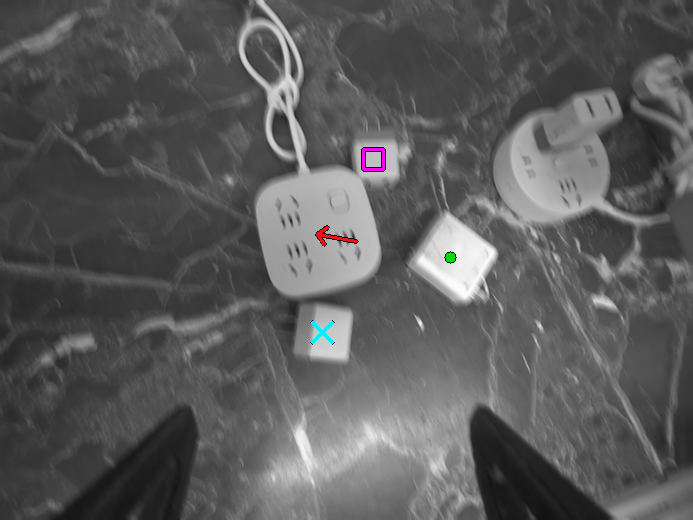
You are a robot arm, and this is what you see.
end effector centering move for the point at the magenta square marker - Right 38 mm / up 44 mm.
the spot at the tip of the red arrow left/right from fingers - Left 13 mm.
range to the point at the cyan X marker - 238 mm.
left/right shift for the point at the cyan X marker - Left 8 mm.
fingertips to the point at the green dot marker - 194 mm.
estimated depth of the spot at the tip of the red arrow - 246 mm.
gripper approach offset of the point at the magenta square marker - 214 mm.
